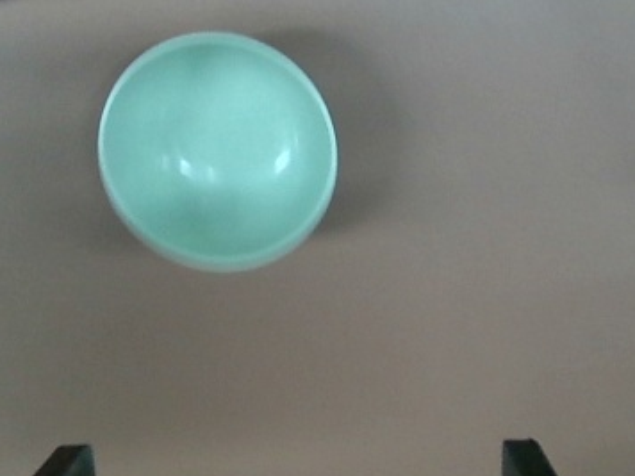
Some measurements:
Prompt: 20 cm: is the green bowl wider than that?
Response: No.

